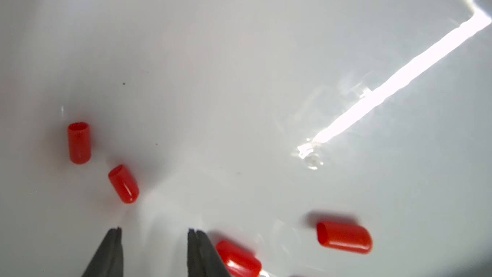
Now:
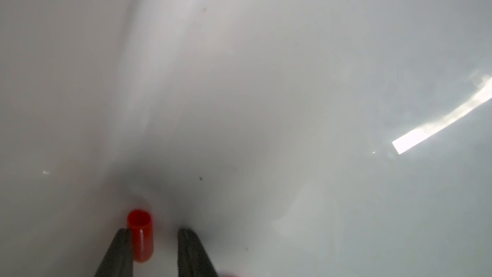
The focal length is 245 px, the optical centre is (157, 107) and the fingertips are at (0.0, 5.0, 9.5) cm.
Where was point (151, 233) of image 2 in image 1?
[88, 139]
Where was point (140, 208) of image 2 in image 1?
[78, 121]
